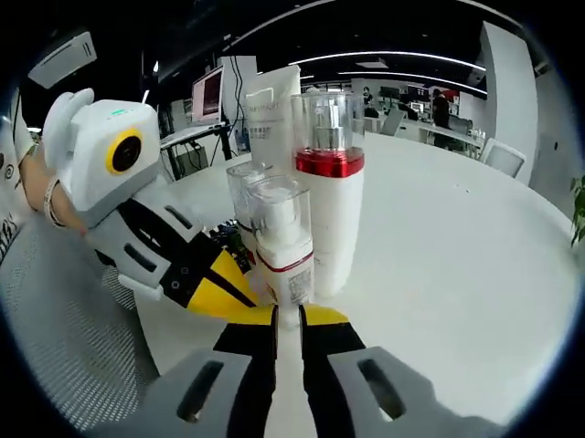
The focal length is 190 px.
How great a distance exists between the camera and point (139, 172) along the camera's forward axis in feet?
0.31

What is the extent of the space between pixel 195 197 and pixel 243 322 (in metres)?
0.38

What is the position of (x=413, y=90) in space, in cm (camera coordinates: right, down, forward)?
(295.8, -308.3, 311.8)

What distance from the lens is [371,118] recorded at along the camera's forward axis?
6.769ft

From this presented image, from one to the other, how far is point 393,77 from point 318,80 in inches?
87.66

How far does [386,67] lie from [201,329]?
243.95 inches

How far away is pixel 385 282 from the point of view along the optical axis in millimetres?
172

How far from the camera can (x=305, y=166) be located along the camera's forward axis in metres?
0.11

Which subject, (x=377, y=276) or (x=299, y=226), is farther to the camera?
(x=377, y=276)

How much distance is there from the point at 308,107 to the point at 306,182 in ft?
0.15

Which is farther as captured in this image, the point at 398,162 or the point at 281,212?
the point at 398,162

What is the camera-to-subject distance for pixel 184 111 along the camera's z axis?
4178 mm

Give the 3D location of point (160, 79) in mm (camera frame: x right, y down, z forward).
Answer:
(-664, -720, 623)

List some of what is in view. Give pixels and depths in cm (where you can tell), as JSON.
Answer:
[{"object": "small white pump bottle", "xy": [284, 245], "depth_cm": 9.7}, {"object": "grey mesh chair", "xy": [64, 311]}, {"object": "white tube", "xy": [272, 105], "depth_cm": 11.5}, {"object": "tall white bottle", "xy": [328, 182], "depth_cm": 10.6}, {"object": "white table", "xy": [440, 273], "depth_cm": 16.4}]

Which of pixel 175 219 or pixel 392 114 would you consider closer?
pixel 175 219

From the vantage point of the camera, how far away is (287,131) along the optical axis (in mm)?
116

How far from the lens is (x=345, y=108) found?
9.1cm

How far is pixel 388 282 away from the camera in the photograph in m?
0.17
